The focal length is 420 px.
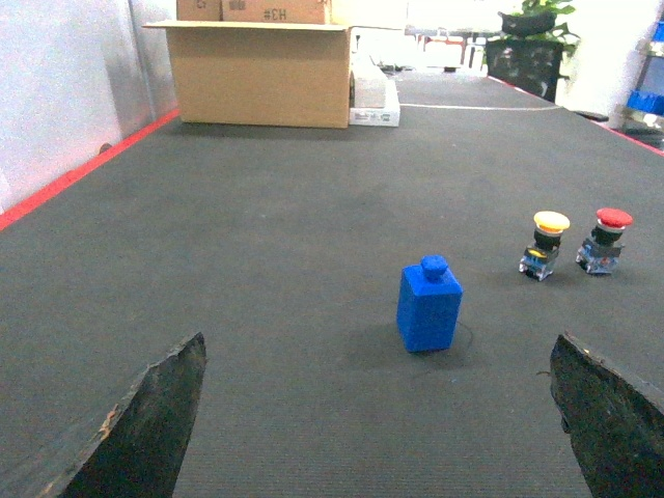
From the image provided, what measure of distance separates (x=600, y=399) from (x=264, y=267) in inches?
19.15

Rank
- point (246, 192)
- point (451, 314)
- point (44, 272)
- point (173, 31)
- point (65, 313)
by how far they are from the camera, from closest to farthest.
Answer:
point (451, 314), point (65, 313), point (44, 272), point (246, 192), point (173, 31)

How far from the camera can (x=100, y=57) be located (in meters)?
0.943

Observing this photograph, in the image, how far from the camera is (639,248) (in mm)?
599

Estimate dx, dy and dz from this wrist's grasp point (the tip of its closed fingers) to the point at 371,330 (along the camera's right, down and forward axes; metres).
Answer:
(0.022, 0.052, 0.339)

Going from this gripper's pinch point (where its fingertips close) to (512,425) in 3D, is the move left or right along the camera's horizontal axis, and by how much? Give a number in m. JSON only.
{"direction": "right", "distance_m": 0.130}

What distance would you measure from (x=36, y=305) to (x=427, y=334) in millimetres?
426

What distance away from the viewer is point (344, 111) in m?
1.121

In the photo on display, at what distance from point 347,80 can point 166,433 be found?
1.115m

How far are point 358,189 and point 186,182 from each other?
0.326 metres

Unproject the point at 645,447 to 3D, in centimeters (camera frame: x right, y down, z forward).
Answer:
(5.2, 3.2, 7.2)

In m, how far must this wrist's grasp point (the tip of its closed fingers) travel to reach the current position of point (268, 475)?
0.252

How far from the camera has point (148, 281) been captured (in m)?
0.510

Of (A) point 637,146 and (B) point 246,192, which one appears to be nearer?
(B) point 246,192

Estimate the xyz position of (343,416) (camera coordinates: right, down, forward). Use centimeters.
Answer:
(0.1, 13.1, 34.9)

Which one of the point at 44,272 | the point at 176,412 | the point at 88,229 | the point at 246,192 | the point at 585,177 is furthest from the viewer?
the point at 585,177

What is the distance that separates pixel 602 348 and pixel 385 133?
83.0cm

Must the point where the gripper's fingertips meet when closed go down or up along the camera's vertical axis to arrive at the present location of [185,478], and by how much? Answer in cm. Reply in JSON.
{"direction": "down", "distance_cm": 13.5}

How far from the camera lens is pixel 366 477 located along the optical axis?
305 millimetres

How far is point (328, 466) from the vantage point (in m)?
0.312

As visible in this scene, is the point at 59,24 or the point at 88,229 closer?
the point at 88,229

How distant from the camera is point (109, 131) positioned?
0.984m

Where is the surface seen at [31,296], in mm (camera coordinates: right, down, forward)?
(-357, 43, 479)

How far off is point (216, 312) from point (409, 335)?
21.0 centimetres

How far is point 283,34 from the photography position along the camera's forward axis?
40.18 inches

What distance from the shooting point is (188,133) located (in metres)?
1.068

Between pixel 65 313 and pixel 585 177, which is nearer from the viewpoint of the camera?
pixel 65 313
